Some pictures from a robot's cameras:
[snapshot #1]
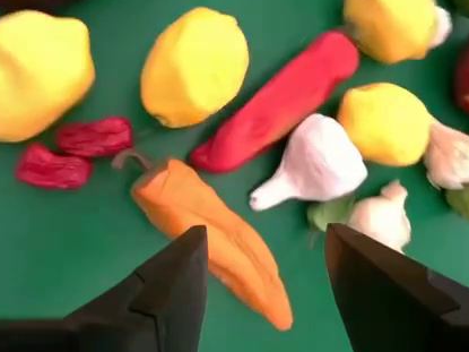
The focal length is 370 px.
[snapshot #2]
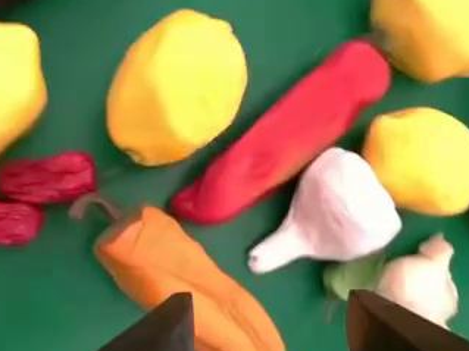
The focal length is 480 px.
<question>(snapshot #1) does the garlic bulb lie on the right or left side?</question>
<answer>right</answer>
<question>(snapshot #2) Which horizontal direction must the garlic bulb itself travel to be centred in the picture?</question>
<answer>left</answer>
